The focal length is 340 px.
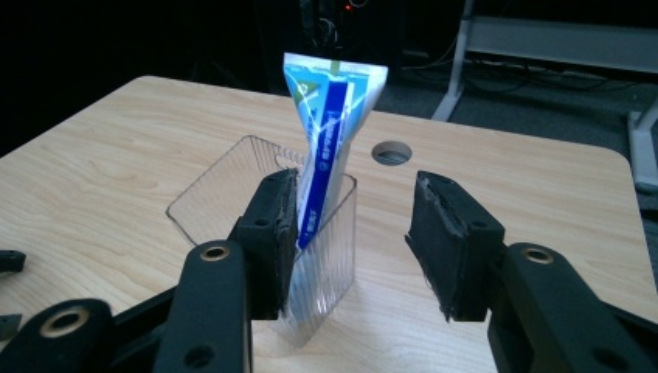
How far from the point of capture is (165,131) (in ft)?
1.681

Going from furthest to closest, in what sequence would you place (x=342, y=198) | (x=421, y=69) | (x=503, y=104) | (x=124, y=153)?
(x=421, y=69) → (x=503, y=104) → (x=124, y=153) → (x=342, y=198)

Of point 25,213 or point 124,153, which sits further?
point 124,153

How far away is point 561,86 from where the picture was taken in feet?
5.471

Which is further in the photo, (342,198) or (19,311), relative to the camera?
(19,311)

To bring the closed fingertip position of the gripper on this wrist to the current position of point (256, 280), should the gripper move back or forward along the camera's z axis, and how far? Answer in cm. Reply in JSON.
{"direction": "back", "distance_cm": 3.5}

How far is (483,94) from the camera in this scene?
5.498 ft

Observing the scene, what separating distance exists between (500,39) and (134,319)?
168.4 cm

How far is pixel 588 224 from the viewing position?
1.040 ft

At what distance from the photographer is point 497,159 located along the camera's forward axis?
15.50 inches

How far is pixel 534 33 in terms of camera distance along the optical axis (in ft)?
4.417

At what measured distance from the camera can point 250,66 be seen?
1.699 meters

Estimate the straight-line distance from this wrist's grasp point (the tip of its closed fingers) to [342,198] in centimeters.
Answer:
11.4

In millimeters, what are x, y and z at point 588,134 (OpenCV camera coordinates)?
(1088, -221, 1389)

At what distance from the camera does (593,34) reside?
4.180 ft

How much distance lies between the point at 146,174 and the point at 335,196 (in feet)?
1.094

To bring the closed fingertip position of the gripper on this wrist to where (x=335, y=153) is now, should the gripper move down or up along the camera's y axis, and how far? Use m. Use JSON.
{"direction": "up", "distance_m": 0.027}

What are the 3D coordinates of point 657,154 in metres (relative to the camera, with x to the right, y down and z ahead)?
(1.212, -0.121, 1.232)

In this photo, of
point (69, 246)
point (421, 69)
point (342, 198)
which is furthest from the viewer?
point (421, 69)

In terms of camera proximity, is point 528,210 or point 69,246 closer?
point 528,210

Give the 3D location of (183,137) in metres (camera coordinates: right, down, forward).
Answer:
(-0.212, -0.074, 0.496)

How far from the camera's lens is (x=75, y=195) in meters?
0.425

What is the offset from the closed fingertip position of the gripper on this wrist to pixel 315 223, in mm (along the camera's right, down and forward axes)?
(-16, 13, 92)

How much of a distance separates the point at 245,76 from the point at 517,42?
1229mm

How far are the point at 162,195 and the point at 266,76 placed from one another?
1485mm

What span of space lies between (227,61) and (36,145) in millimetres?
1148

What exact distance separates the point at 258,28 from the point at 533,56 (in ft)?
4.003
